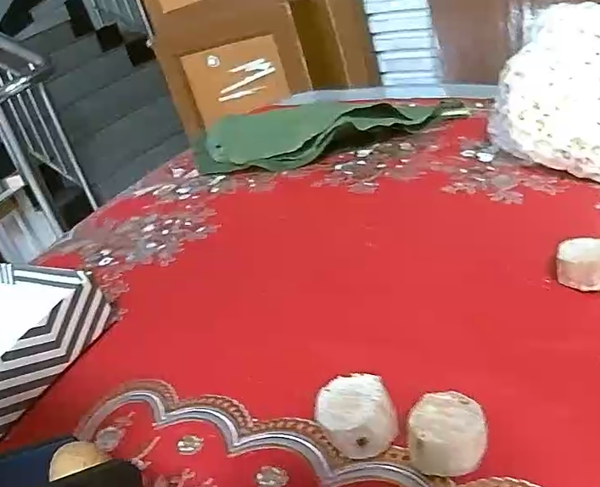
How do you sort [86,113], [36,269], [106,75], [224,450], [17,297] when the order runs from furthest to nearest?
[106,75], [86,113], [17,297], [36,269], [224,450]

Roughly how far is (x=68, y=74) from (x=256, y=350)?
10.588 ft

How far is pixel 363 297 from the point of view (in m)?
0.270

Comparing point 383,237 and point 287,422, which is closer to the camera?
point 287,422

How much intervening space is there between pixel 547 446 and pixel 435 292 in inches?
4.27

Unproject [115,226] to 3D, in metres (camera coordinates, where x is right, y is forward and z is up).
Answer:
(-0.169, 0.469, 0.022)

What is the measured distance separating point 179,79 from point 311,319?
116.1 cm

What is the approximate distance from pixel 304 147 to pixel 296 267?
182 mm

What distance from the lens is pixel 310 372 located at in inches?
9.07

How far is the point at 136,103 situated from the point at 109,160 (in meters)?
0.689

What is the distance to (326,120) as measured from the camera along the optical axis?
17.91 inches

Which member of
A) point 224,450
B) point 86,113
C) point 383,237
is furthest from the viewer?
point 86,113

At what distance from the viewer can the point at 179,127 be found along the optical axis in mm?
2794

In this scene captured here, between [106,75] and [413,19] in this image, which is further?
[106,75]

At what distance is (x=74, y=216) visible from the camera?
2.194 meters

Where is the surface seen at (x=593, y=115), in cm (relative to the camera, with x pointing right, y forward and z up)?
(19.2, 30.8, 9.9)

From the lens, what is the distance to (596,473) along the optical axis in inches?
5.83

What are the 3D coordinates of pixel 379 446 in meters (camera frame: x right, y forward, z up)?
(0.029, 0.178, -0.073)

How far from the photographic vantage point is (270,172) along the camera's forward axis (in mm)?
467

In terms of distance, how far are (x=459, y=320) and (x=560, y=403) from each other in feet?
0.221

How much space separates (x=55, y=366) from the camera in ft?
0.908

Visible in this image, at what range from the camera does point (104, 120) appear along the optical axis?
9.020 feet
